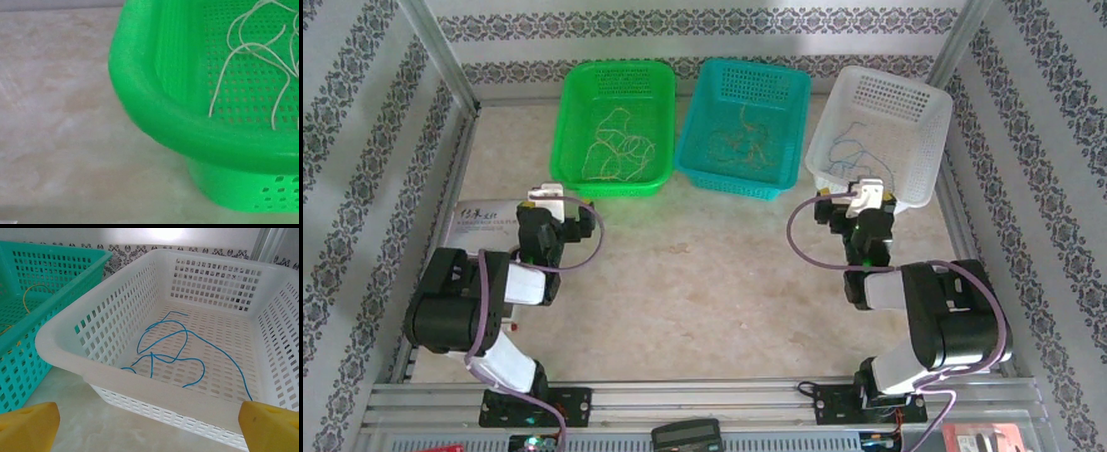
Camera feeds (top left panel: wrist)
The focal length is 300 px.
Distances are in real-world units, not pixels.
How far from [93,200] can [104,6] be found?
324 millimetres

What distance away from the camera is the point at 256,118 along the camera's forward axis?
0.723ft

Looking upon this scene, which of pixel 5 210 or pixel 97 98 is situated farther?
pixel 97 98

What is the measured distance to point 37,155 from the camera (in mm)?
225

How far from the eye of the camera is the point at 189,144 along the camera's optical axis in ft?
0.307

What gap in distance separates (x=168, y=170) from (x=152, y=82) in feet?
0.322

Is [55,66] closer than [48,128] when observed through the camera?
No

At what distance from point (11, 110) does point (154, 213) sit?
161mm

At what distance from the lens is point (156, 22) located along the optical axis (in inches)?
6.54

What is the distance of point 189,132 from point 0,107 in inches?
8.91

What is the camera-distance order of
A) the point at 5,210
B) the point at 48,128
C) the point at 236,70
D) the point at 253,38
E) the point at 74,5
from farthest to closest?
the point at 74,5, the point at 253,38, the point at 236,70, the point at 48,128, the point at 5,210

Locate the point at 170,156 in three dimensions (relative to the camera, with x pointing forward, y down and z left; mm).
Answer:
(210, 31, -15)

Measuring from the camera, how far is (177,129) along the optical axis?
0.316ft

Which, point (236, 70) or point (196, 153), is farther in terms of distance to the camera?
point (236, 70)

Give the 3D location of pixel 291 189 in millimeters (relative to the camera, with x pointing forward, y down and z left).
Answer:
(130, 35, -64)

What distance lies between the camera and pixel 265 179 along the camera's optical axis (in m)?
0.124

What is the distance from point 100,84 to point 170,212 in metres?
0.145

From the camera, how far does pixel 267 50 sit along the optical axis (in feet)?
0.915

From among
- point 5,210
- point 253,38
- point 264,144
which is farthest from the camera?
point 253,38

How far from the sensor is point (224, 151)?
89mm

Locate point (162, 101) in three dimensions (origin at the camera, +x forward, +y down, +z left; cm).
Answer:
(10.7, -0.4, -0.5)

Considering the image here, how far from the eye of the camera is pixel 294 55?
0.273 metres

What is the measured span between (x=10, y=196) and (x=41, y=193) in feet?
0.068
